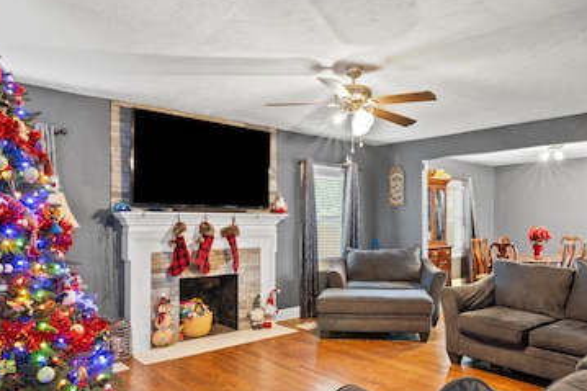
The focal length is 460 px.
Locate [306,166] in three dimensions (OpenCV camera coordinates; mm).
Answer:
(191, -365, 5938)

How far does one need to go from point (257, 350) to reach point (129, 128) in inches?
96.3

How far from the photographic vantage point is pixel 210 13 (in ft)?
8.65

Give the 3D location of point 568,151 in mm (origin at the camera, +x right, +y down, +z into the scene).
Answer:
(4382, -704, 7029)

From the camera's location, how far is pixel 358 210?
6.41m

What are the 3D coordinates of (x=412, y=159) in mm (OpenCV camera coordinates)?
(1673, -493, 6333)

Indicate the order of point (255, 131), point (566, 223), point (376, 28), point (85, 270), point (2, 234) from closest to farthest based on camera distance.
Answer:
point (2, 234)
point (376, 28)
point (85, 270)
point (255, 131)
point (566, 223)

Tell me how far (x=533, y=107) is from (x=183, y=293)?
4.16 metres

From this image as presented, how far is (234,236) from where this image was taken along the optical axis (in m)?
5.12

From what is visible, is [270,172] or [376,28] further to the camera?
[270,172]

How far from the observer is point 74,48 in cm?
325

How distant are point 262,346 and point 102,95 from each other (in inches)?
108

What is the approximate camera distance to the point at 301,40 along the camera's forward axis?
292cm

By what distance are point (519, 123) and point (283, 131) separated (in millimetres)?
2768

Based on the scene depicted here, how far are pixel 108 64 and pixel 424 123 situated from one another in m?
3.28

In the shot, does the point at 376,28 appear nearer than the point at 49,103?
Yes

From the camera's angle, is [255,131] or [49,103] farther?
[255,131]

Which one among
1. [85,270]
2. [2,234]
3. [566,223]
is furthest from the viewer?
[566,223]

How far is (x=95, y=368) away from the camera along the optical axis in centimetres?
209

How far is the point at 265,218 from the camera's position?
5.40m

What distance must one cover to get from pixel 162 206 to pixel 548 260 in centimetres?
492

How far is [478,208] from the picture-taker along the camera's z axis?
28.0 feet

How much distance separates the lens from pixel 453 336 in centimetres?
365
